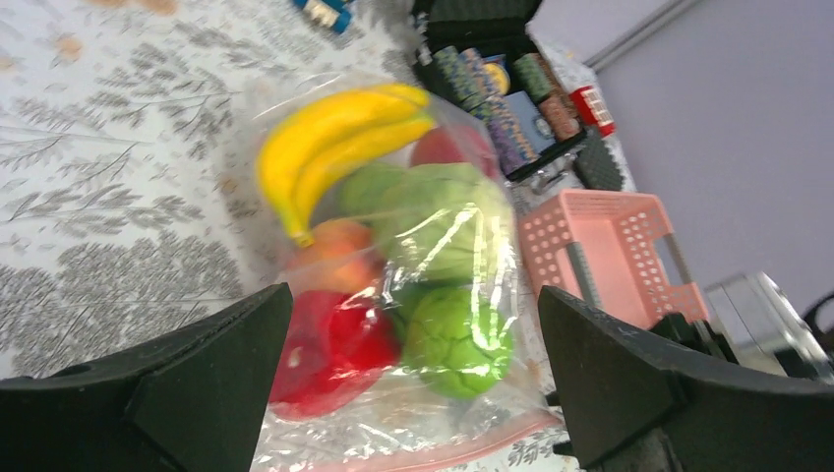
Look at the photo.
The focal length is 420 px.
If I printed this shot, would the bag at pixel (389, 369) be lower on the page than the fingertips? Yes.
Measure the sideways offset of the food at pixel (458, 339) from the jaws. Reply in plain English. That's 0.027 meters right.
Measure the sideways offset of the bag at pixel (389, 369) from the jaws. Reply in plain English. That's 0.017 meters left.
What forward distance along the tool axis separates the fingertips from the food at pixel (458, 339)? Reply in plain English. Approx. 0.041 meters.
